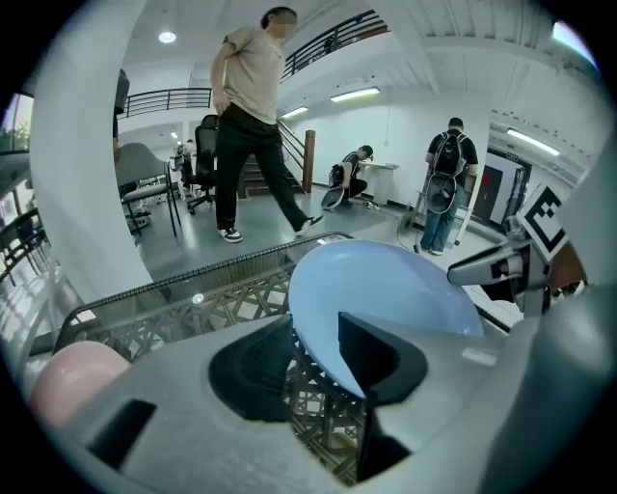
Operator: How far is the surface at <219, 296> located from the surface at <331, 146>? A rough figure will do.
Robot: 15 feet
Operator: What's the camera depth reading for the surface at <415, 237>? A rough figure will do.
Robot: 7 feet
Operator: Is the surface at <426, 168> more distant from the camera than 3.1 feet? True or false?
Robot: True
